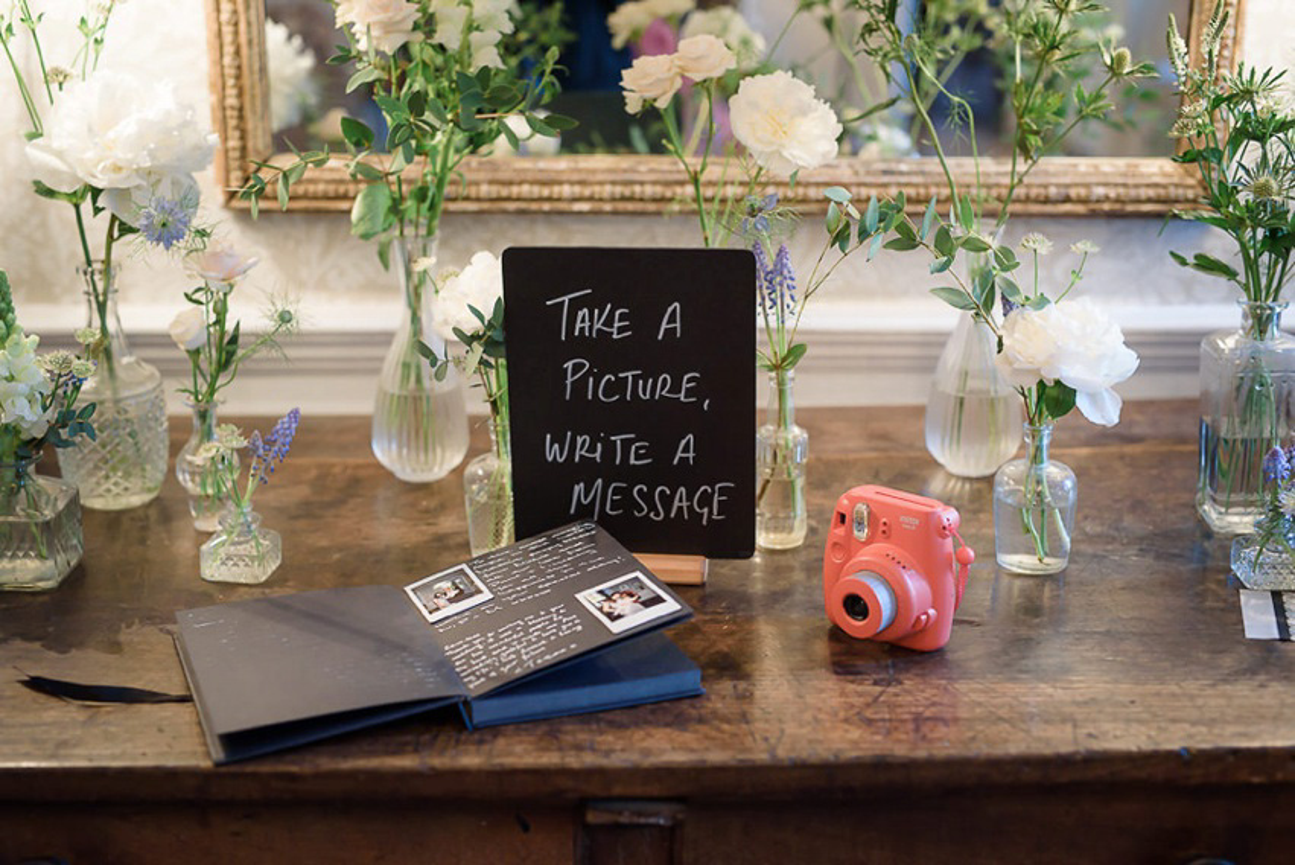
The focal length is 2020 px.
Operator: Determine the distance from the small glass jar at column 781, row 469 to the open guest book at column 440, row 646.
Options: 14 centimetres | 34 centimetres | 9 centimetres | 22 centimetres
Robot: 34 centimetres
Operator: Depth reading at the black book page at column 542, row 605?
Options: 146 centimetres | 278 centimetres
Robot: 146 centimetres
Operator: What depth would a depth sensor at the camera report for the glass bud vase at column 414, row 389?
Options: 109 centimetres | 176 centimetres | 67 centimetres | 286 centimetres
Robot: 176 centimetres
Operator: please estimate depth for the small glass jar at column 781, row 469
Options: 164 centimetres | 89 centimetres
Robot: 164 centimetres
Operator: What's the distance from my viewpoint to the open guest book at column 440, row 646?
Options: 66 centimetres | 145 centimetres
Robot: 145 centimetres
Operator: Distance, the black book page at column 542, row 605 to the tall glass vase at column 116, row 411?
Options: 48 centimetres | 27 centimetres | 85 centimetres | 15 centimetres
Robot: 48 centimetres
Operator: how far behind the point at column 96, row 698, depth-wise, is the tall glass vase at column 116, row 411?
Options: 30 centimetres | 42 centimetres | 59 centimetres
Robot: 30 centimetres
